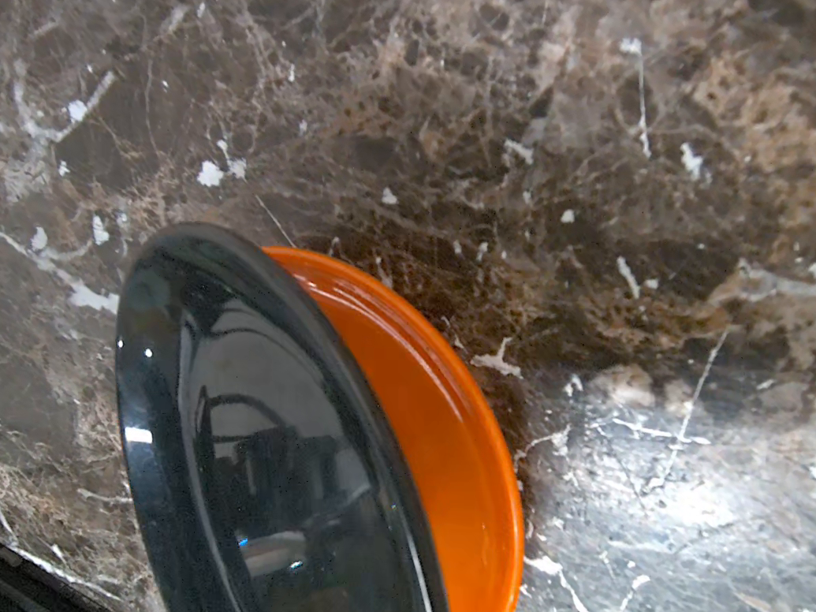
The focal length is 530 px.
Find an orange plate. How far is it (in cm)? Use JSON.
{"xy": [420, 380], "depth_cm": 13.7}
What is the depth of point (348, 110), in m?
0.15
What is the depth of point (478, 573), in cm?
15.3
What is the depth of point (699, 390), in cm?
13.3
